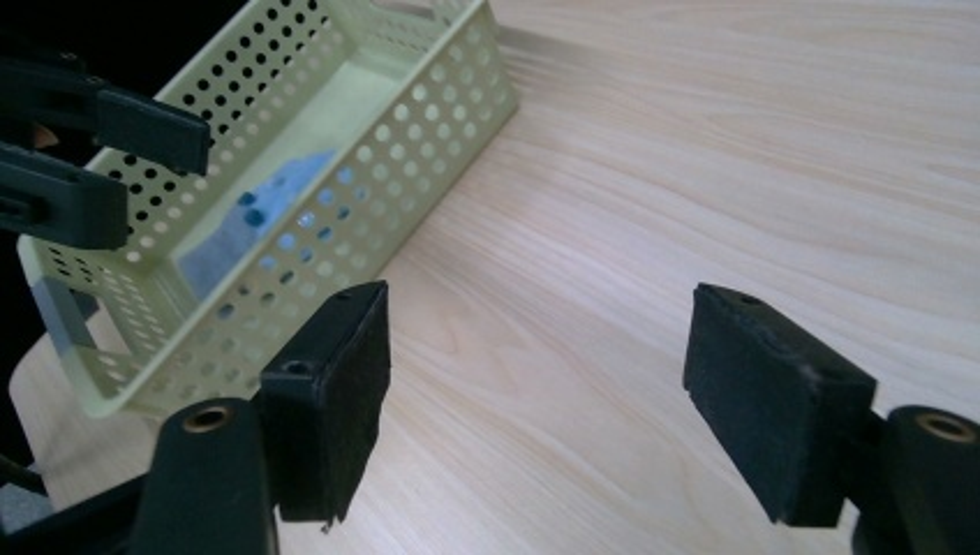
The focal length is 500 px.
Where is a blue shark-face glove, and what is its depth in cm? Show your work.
Pixel: (206, 264)
Opposite edges: (188, 281), (316, 154)
Size in the image = √((316 - 188)² + (281 - 154)²) = 180 px
Actual size ≈ 12.3 cm
Depth = focal length × actual size / size in the image = 500 × 12.3 / 180 = 34.2 cm
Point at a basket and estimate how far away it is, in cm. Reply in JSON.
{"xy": [361, 77], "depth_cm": 41.9}
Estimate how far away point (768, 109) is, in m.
0.264
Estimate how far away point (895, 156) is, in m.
0.229
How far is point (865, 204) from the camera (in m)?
0.224
